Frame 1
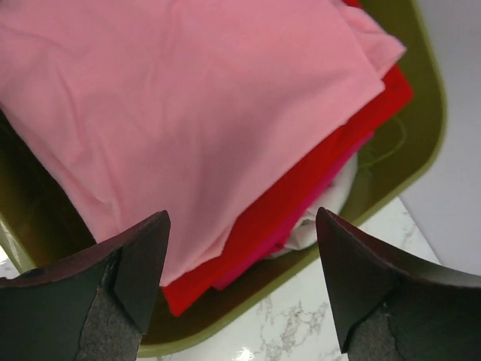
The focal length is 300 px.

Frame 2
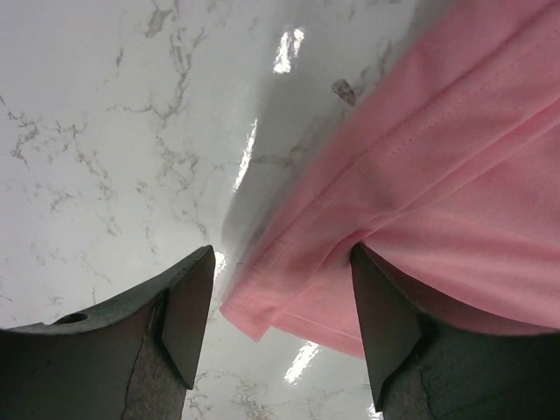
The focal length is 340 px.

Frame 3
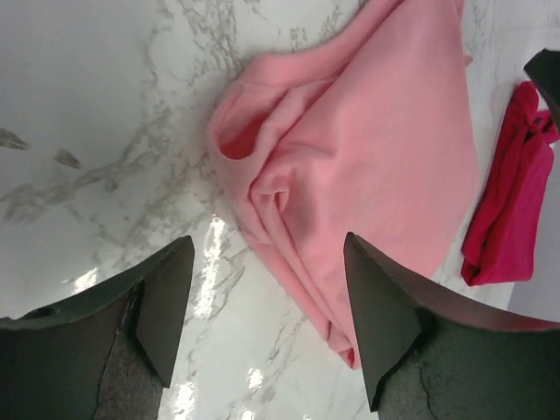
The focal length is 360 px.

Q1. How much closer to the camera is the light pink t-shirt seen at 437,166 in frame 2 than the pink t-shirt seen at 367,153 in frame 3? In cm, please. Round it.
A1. 10 cm.

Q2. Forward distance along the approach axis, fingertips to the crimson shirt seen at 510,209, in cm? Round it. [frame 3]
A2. 17 cm.

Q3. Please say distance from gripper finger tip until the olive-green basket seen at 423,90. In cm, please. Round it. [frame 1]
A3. 27 cm.

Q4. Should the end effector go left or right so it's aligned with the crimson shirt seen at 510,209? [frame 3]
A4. Right.

